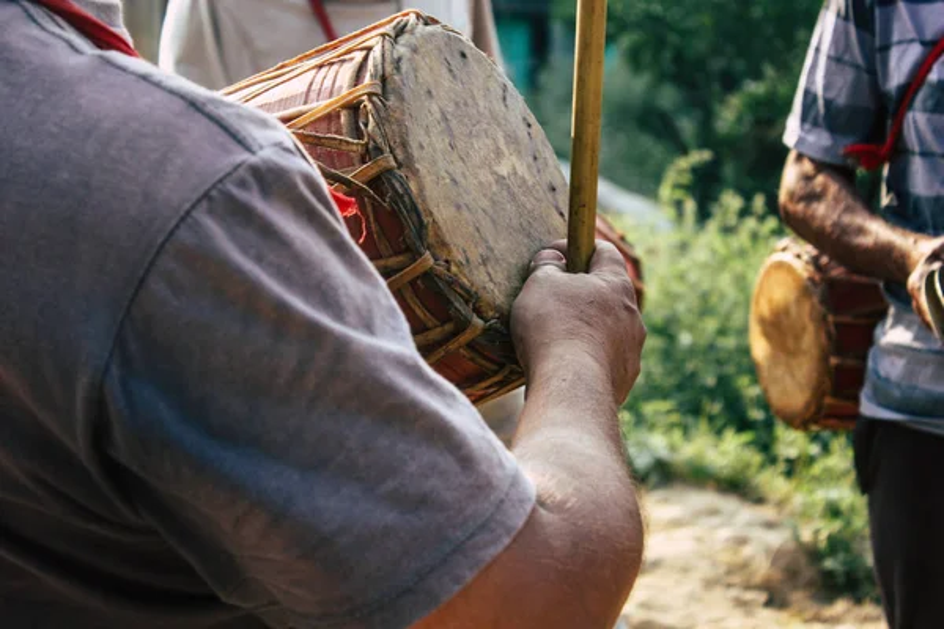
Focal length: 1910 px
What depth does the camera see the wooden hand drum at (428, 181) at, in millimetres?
1333 millimetres
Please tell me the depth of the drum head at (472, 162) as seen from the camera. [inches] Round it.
55 inches
